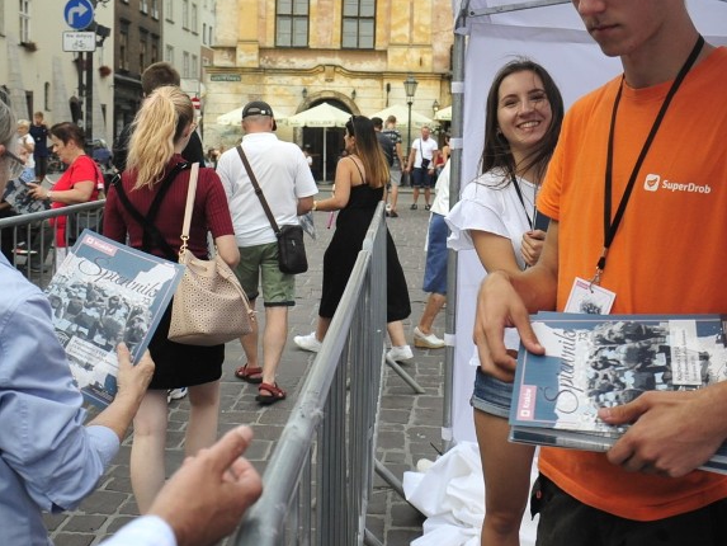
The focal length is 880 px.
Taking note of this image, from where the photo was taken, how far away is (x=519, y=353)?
173 cm

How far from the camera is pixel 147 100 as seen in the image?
4201mm

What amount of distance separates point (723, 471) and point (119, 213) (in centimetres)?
325

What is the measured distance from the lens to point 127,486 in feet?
15.4

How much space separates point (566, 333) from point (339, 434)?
79 cm

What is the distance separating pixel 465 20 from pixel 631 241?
308 cm

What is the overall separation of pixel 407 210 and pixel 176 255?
19.7 meters

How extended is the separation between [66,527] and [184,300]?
130 cm

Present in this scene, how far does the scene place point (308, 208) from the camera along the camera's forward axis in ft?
21.5

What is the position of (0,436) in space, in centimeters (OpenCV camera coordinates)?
(-74, 33, 180)

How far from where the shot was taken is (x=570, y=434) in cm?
157

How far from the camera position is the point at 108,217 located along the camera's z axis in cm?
418

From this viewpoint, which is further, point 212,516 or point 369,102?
point 369,102

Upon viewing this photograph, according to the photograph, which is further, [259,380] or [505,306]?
[259,380]

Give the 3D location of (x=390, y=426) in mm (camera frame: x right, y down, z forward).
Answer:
(176, 1008, 5809)

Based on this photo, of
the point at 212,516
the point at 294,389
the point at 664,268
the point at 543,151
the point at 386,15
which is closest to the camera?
the point at 212,516

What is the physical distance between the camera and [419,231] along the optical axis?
1796 cm

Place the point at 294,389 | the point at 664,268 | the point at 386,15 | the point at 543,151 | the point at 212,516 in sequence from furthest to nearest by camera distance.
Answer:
the point at 386,15
the point at 294,389
the point at 543,151
the point at 664,268
the point at 212,516

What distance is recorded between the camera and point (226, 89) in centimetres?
3615

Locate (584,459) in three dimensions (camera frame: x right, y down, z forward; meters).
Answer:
(0.47, 0.40, 1.88)

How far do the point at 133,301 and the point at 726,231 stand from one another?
2061 mm

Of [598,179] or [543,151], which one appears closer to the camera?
[598,179]

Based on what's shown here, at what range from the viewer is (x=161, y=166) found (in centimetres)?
400
